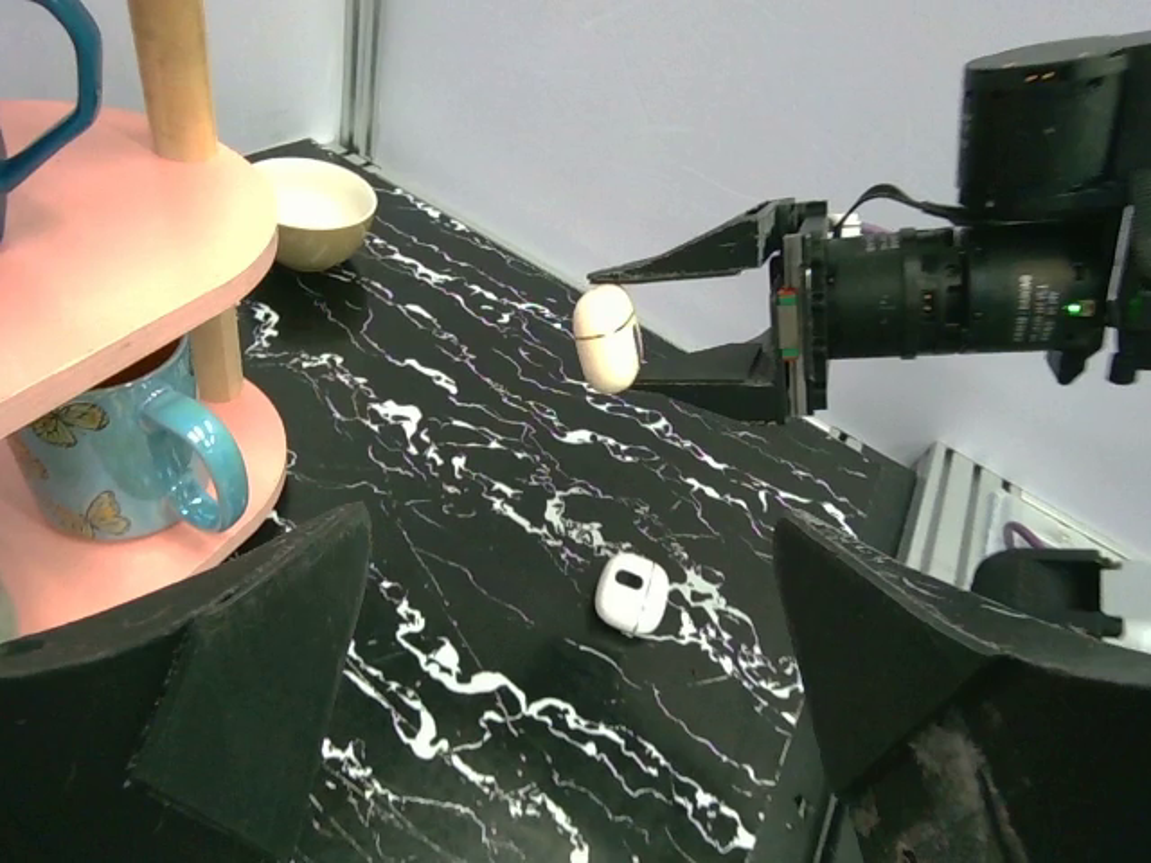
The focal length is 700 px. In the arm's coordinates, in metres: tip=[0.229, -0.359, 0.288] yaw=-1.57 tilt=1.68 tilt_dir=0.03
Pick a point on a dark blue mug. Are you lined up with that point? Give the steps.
Dark blue mug: pixel (81, 27)
Going straight down, the gripper lands: below the image
Error right in the image ≈ -0.167 m
Error up in the image ≈ 0.155 m
Image right, in the arm's axes = (cos(yaw), sin(yaw)) = (cos(-1.57), sin(-1.57)) = (0.001, -1.000)
Image up, in the arm's axes = (-sin(yaw), cos(yaw)) = (1.000, 0.001)
Move = error right × image right + error up × image up = -0.167 × (0.001, -1.000) + 0.155 × (1.000, 0.001) = (0.155, 0.167) m
Goal = tip + move = (0.229, -0.359) + (0.155, 0.167) = (0.384, -0.192) m
Distance to move = √(0.155² + 0.167²) = 0.228 m
Lined up (within 0.02 m)? 0.228 ≥ 0.02, so no
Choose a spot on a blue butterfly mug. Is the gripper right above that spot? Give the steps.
Blue butterfly mug: pixel (117, 466)
Going straight down, the gripper lands: below the image
Error right in the image ≈ -0.180 m
Error up in the image ≈ 0.137 m
Image right, in the arm's axes = (cos(yaw), sin(yaw)) = (cos(-1.57), sin(-1.57)) = (0.001, -1.000)
Image up, in the arm's axes = (-sin(yaw), cos(yaw)) = (1.000, 0.001)
Move = error right × image right + error up × image up = -0.180 × (0.001, -1.000) + 0.137 × (1.000, 0.001) = (0.137, 0.180) m
Goal = tip + move = (0.229, -0.359) + (0.137, 0.180) = (0.366, -0.179) m
Distance to move = √(0.137² + 0.180²) = 0.226 m
Lined up (within 0.02 m)? 0.226 ≥ 0.02, so no
